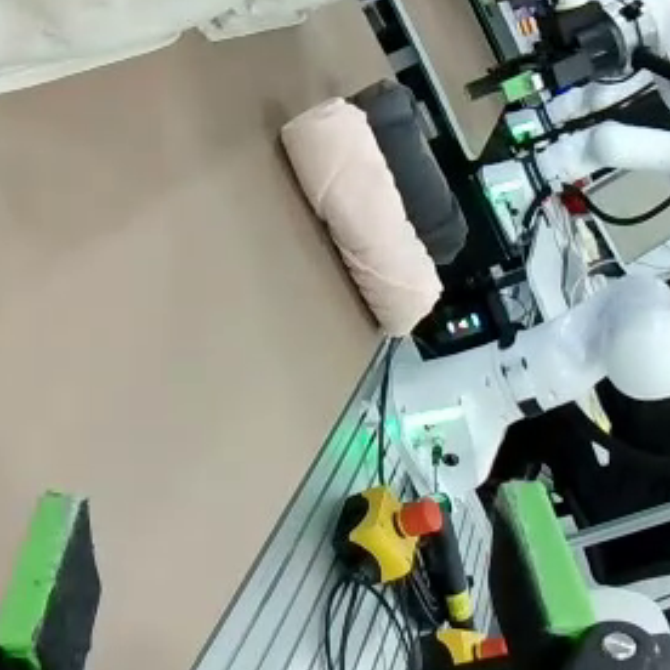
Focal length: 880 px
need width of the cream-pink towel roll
roughly 6.9 centimeters
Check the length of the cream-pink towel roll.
roughly 21.5 centimeters
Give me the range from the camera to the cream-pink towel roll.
roughly 74.5 centimeters
